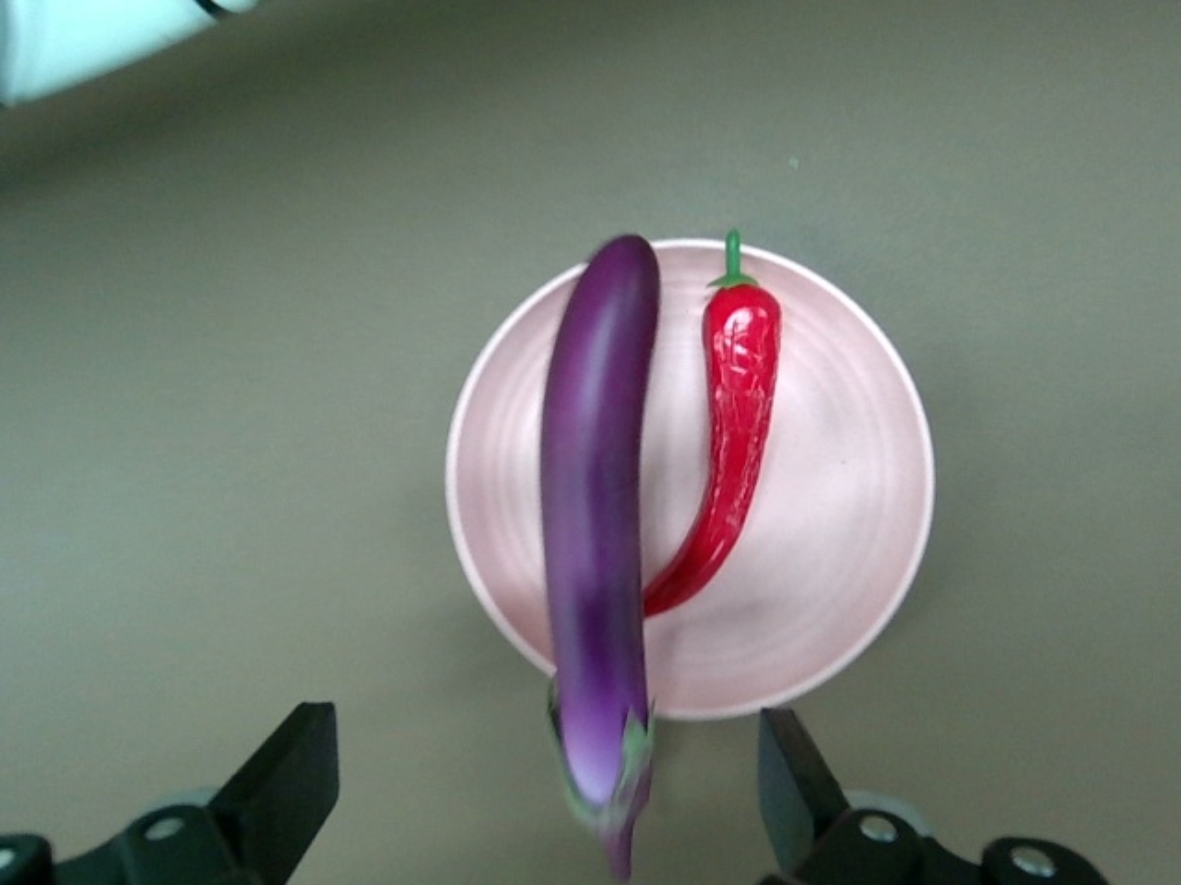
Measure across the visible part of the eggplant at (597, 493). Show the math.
Real size ≈ 22.2 cm
Edge pixels: (593, 830), (601, 249)
Apparent size = √((601 − 593)² + (830 − 249)²) = 581 px
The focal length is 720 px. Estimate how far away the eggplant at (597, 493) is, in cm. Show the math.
Depth = focal length × real size / apparent size = 720 × 22.2 / 581 = 27.5 cm
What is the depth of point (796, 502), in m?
0.304
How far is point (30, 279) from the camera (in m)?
0.344
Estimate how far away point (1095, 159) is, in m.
0.284
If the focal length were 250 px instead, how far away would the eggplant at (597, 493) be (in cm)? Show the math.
Depth = focal length × real size / apparent size = 250 × 22.2 / 581 = 9.6 cm
